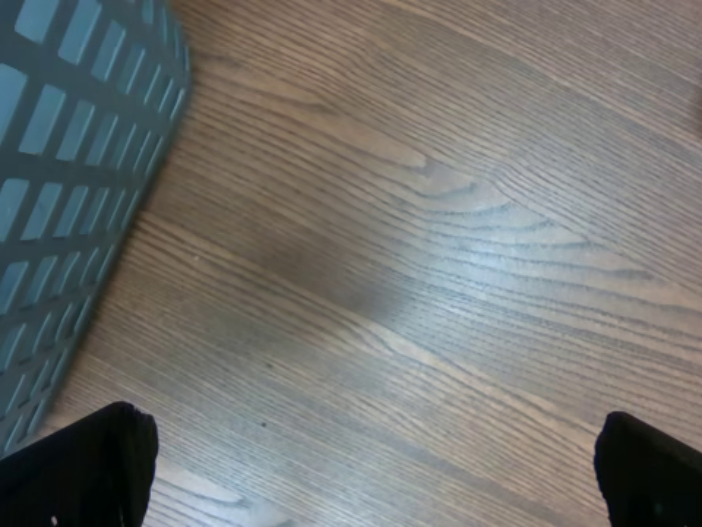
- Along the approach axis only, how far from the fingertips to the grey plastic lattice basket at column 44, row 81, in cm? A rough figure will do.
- 11 centimeters from the fingertips.
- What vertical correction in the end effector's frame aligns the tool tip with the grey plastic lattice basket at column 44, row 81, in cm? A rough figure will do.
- You'd move 6 centimeters up.
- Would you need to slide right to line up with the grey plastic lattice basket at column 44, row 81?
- nope
